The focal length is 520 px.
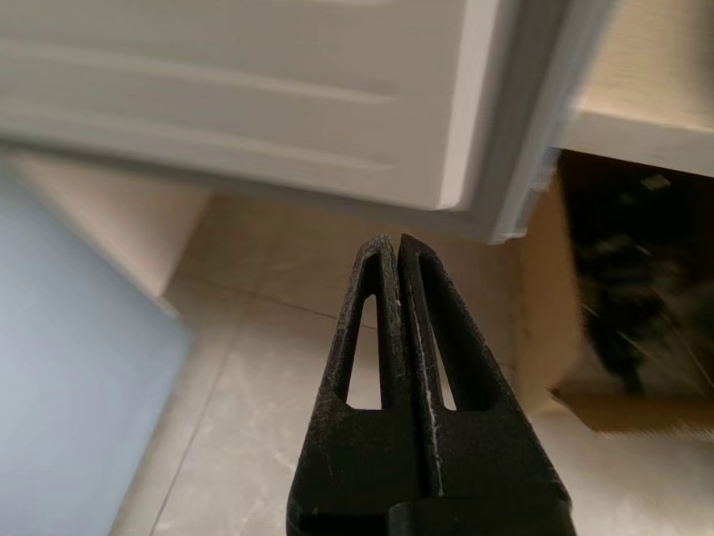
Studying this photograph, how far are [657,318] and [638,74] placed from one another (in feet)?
2.654

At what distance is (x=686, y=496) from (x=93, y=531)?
3.615 ft

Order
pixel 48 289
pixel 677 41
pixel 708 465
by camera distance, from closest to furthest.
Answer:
pixel 677 41
pixel 48 289
pixel 708 465

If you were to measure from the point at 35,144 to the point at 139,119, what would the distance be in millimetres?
145

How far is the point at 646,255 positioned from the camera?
110.1cm

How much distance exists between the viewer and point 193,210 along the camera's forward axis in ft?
3.854

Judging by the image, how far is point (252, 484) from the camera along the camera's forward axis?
1.057 metres

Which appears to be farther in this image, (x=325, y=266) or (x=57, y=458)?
(x=325, y=266)

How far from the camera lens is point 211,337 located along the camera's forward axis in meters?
1.195

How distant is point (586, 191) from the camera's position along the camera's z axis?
119.6cm

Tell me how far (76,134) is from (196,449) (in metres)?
0.857

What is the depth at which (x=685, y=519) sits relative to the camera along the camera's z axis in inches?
40.52

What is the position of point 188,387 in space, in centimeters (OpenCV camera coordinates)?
(-36.6, 25.8, 114.5)

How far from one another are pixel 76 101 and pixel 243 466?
2.904 ft

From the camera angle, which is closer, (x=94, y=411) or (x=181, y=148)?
(x=181, y=148)

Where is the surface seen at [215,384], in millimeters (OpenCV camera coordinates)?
(-307, 252, 1148)

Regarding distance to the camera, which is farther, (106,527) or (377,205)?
(106,527)

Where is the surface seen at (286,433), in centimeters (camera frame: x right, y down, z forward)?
(-14.7, 34.0, 109.5)

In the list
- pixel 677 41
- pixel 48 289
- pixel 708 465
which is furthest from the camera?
pixel 708 465

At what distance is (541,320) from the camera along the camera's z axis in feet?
2.940

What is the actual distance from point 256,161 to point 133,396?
735 millimetres

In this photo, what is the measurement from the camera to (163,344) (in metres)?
0.999

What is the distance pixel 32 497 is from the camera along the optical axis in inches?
29.51
